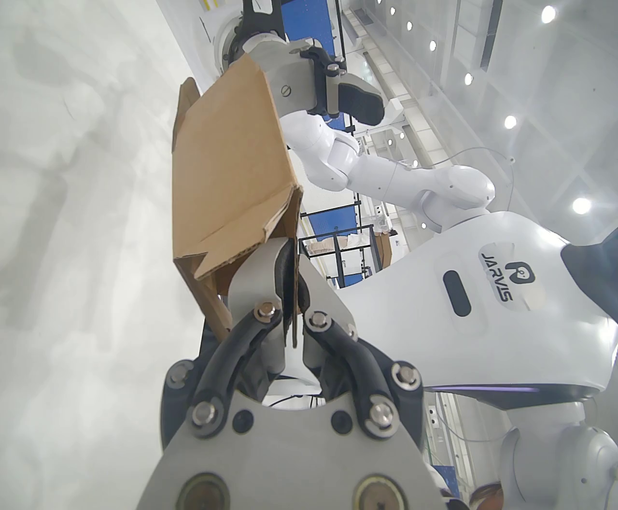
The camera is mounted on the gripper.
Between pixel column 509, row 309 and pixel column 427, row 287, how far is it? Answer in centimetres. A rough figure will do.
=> 11cm
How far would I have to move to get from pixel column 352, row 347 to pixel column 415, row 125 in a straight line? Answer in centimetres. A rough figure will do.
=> 627cm
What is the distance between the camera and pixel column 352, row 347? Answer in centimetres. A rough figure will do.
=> 8cm
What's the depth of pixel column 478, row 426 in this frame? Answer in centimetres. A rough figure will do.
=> 368cm
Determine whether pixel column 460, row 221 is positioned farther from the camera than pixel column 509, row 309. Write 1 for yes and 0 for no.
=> 1
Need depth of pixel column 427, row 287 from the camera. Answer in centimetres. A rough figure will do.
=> 36cm
